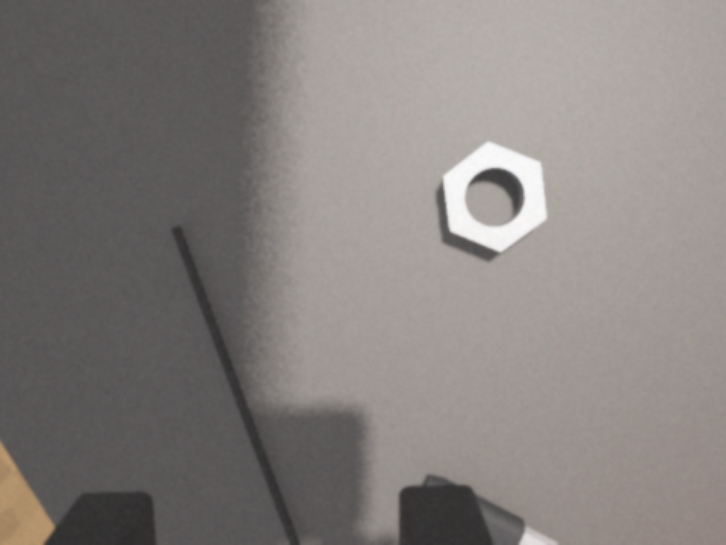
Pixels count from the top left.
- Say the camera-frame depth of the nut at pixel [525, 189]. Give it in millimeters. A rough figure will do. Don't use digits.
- two hundred thirty-three millimetres
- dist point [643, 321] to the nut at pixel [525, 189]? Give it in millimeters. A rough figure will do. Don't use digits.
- sixty-seven millimetres
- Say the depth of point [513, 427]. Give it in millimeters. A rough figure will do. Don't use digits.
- two hundred fifty-nine millimetres
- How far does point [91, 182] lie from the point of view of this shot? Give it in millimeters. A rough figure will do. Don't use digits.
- two hundred sixty-seven millimetres
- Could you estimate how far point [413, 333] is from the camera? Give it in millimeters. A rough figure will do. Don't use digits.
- two hundred sixty millimetres
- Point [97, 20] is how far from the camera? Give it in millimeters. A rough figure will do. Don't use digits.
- two hundred sixty millimetres
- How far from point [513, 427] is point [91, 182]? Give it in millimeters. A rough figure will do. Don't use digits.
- one hundred eighty-eight millimetres
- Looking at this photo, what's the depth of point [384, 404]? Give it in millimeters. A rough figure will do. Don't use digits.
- two hundred sixty-four millimetres
